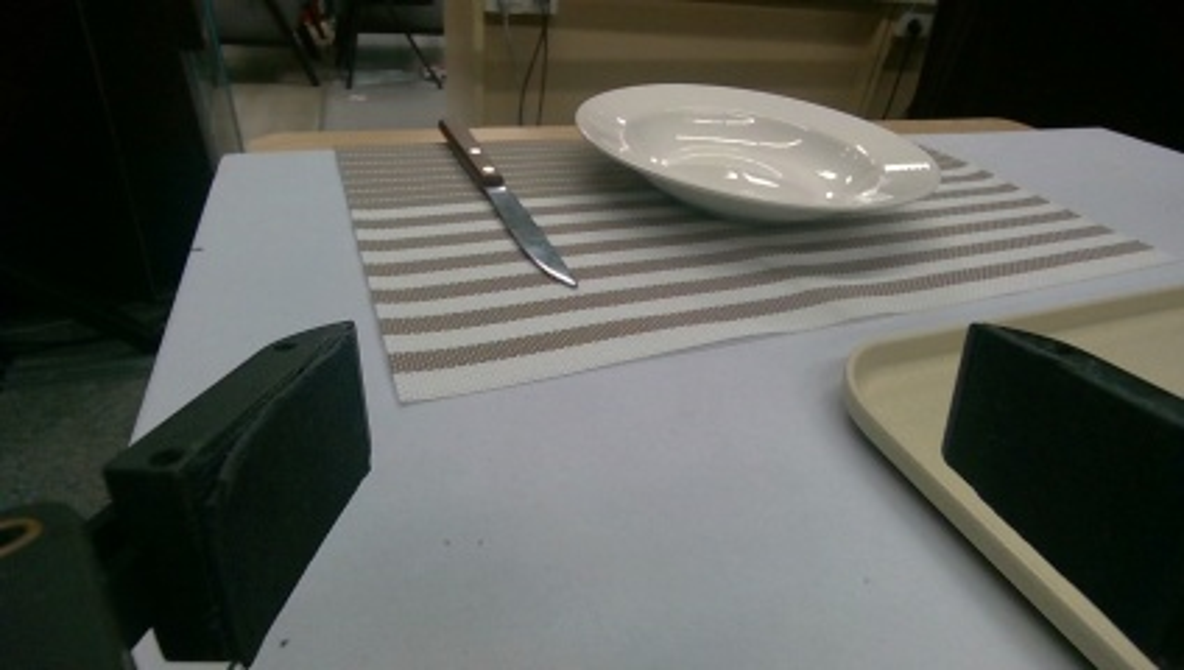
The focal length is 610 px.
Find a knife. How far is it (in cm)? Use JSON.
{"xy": [515, 216], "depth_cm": 31.4}
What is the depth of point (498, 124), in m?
1.548
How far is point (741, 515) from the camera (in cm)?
17.7
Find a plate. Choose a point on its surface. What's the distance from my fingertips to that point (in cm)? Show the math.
Where the fingertips would meet: pixel (646, 346), depth ≈ 11.2 cm
Plate: pixel (772, 160), depth ≈ 40.9 cm
Forward = object depth − fingertip depth = 40.9 − 11.2 = 29.7 cm
Right of the fingertips ≈ 11.2 cm
Down from the fingertips ≈ -12.0 cm
Total distance = √(forward² + right² + down²) = √(29.7² + 11.2² + (-12.0)²) = 33.9 cm
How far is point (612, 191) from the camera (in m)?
0.359
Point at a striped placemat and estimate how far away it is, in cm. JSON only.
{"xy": [696, 280], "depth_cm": 28.2}
